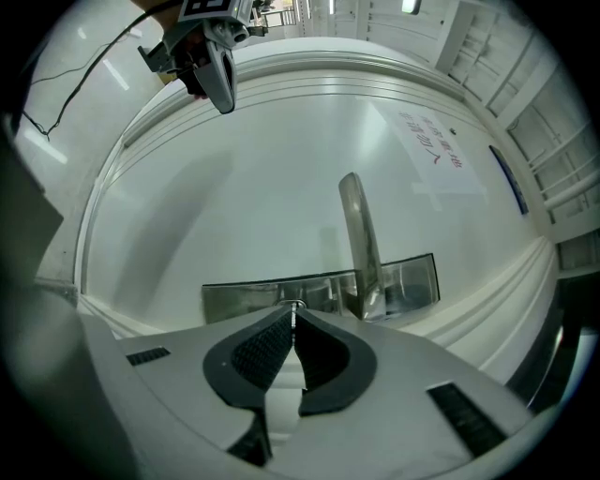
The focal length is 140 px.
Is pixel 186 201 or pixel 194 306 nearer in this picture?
pixel 194 306

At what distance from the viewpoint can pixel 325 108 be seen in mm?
254

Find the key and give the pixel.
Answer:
(295, 305)

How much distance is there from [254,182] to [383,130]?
28.1 cm

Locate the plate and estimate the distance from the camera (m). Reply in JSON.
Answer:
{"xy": [245, 295], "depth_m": 0.162}

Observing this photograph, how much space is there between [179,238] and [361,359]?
0.280m

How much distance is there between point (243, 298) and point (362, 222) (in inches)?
6.24

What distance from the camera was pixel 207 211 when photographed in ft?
0.677

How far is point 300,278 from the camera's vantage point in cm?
16.8

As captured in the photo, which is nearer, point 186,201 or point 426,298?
point 426,298

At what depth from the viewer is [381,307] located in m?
0.097

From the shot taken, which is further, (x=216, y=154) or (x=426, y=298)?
(x=216, y=154)

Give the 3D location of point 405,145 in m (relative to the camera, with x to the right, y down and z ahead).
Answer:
(0.211, -0.183, 0.213)

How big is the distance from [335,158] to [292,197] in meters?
0.101

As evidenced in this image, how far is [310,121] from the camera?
242 millimetres

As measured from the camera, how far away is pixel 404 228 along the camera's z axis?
17.4 cm

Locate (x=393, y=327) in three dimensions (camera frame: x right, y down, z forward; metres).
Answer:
(0.116, 0.111, 0.138)

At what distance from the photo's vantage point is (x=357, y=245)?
11.2cm

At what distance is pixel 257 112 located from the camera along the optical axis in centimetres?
26.9
